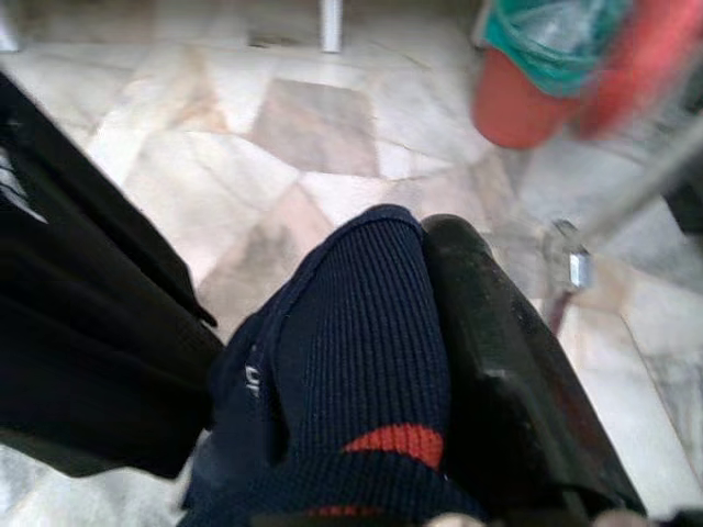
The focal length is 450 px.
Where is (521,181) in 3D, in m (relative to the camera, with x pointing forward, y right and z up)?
(0.926, 0.352, 0.164)

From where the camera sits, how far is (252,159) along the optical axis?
897 mm

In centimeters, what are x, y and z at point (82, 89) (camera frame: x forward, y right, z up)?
(93.9, -57.2, 36.3)

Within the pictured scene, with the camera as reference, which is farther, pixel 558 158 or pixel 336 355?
pixel 558 158

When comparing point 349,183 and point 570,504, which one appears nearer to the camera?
point 570,504

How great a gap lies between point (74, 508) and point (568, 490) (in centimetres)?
74.6

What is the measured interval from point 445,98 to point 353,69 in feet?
0.73

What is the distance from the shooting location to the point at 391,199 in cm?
87.5

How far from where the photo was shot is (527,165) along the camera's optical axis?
37.28 inches

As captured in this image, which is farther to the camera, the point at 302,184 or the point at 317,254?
the point at 302,184

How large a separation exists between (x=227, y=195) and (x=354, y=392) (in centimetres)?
84.5

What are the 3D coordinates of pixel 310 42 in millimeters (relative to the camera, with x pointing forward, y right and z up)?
(1063, -101, 523)

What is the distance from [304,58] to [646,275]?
0.86 meters

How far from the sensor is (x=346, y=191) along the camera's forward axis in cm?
87.7

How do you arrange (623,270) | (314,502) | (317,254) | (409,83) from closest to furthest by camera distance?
1. (314,502)
2. (317,254)
3. (623,270)
4. (409,83)

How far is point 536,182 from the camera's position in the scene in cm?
92.9

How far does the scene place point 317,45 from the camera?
1.06 metres

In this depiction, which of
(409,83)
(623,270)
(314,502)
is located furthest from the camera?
(409,83)

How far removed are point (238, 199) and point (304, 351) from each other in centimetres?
82.6

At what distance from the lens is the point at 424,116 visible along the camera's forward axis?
0.98 m

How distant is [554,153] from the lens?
970mm

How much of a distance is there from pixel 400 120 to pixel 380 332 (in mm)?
968

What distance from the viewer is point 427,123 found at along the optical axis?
972 mm
